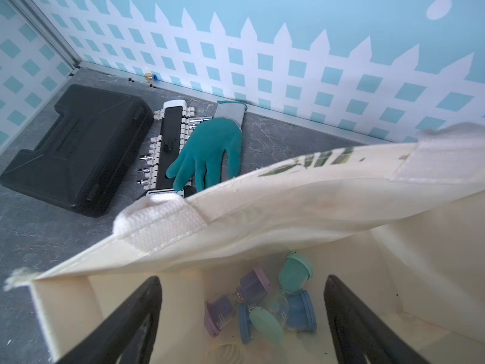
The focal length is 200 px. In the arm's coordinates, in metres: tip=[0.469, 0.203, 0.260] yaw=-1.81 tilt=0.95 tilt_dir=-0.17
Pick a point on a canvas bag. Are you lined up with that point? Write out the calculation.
Canvas bag: pixel (394, 177)
Where the gripper would land, going straight down: (257, 293)
Error right in the image: about 0.085 m
Error up in the image: about 0.056 m
Image right, in the arm's axes = (cos(yaw), sin(yaw)) = (cos(-1.81), sin(-1.81)) = (-0.237, -0.972)
Image up, in the arm's axes = (-sin(yaw), cos(yaw)) = (0.972, -0.237)
Move = error right * image right + error up * image up = 0.085 * (-0.237, -0.972) + 0.056 * (0.972, -0.237) = (0.034, -0.096) m
New position = tip + move = (0.469, 0.203) + (0.034, -0.096) = (0.503, 0.107) m
Distance to move = sqrt(0.034^2 + (-0.096)^2) = 0.102 m
Lined up (within 0.02 m)? 0.102 >= 0.02, so no
